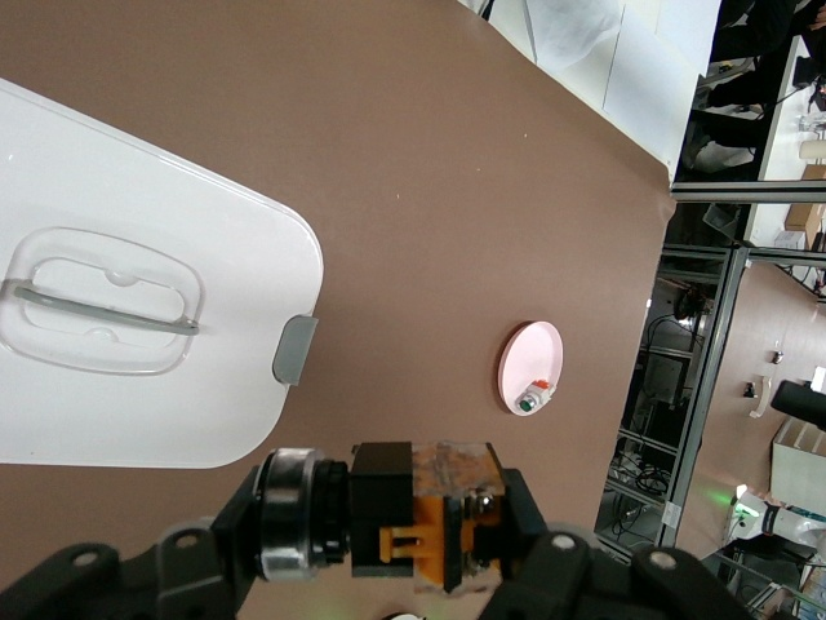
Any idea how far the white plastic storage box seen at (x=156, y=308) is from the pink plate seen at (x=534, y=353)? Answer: 70.8 centimetres.
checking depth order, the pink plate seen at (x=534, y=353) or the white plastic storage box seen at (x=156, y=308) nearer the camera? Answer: The white plastic storage box.
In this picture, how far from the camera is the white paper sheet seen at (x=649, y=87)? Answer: 106.3 centimetres.
